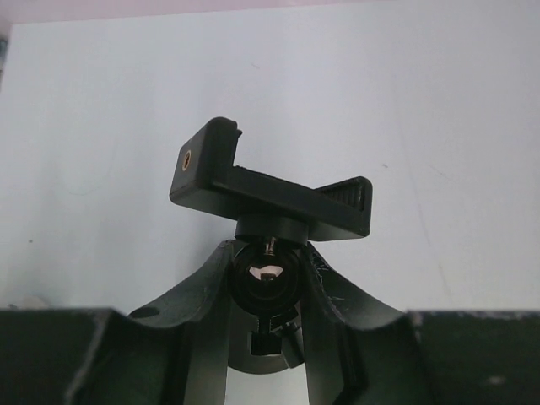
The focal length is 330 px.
Is the distance from the camera to the point at (175, 82) greater than the distance to the stand located at (272, 191)?
=> yes
Give an estimate of the distance between the stand located at (272, 191) and the point at (175, 82). In centimeters, please.
=> Close to 29.5 centimetres.
What is the distance between the point at (102, 59) and the point at (46, 226), measured point to point, in centimeters?
=> I'd say 19.4 centimetres.
Where along the depth axis is the point at (232, 258), counting from the camera, in centimeters?
=> I'd say 12.0 centimetres.
depth of the point at (102, 59)
In centimeters, please.
=> Roughly 36.7 centimetres.
Tell me how far into the scene the point at (358, 94) sits, measured from the camera. In centimeters, please.
=> I'd say 34.6 centimetres.
Checking: how far is the point at (105, 28) from my camera right now, in centimeters?
=> It's roughly 37.9 centimetres from the lens.
